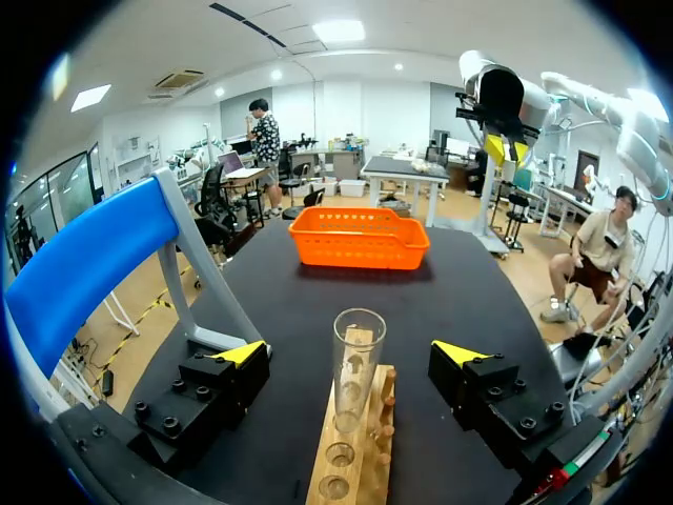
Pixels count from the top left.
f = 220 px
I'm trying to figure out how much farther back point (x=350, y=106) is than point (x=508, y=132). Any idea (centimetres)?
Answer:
Depth-wise, point (x=350, y=106) exceeds point (x=508, y=132) by 368 cm.
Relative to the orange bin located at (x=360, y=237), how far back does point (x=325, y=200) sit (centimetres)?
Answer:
The extra depth of point (x=325, y=200) over the orange bin located at (x=360, y=237) is 293 cm.
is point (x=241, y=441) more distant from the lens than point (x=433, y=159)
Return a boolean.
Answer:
false
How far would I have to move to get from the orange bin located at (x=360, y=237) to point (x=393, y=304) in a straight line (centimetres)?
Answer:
The estimated distance from point (x=393, y=304) to the orange bin located at (x=360, y=237) is 14 cm.
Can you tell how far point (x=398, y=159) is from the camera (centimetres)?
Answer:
Point (x=398, y=159) is at a depth of 237 cm.
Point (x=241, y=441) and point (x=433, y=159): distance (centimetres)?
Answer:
The Euclidean distance from point (x=241, y=441) to point (x=433, y=159) measures 462 cm.
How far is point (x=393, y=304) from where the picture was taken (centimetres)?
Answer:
From where the picture was taken, point (x=393, y=304) is about 39 cm away.
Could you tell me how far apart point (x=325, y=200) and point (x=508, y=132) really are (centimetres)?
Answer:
The 3D distance between point (x=325, y=200) and point (x=508, y=132) comes to 329 cm.
